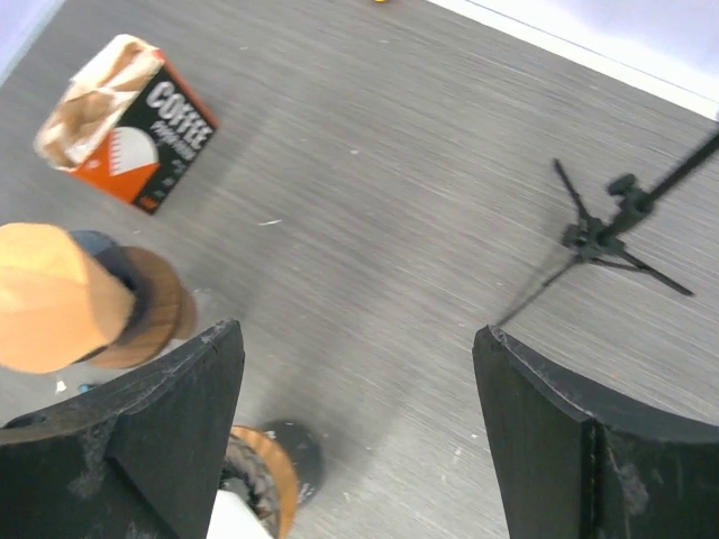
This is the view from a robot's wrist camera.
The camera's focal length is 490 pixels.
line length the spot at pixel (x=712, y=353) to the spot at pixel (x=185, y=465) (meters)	0.516
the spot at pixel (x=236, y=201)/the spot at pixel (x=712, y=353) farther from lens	spot at pixel (x=236, y=201)
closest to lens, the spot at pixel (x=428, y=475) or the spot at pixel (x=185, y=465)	spot at pixel (x=185, y=465)
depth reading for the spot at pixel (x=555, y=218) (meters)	0.504
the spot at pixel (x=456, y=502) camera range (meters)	0.456
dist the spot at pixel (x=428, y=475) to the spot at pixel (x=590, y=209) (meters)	0.316
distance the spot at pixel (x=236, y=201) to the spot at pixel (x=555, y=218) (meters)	0.350
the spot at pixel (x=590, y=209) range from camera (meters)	0.501
